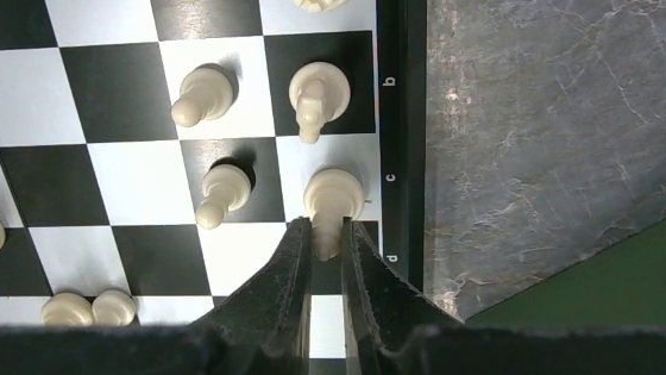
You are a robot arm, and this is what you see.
To tow the white pawn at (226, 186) toward the nearer side edge of the picture, do you pull it right?
no
If only the right half of the picture were kept, would the white pawn be cropped out?
yes
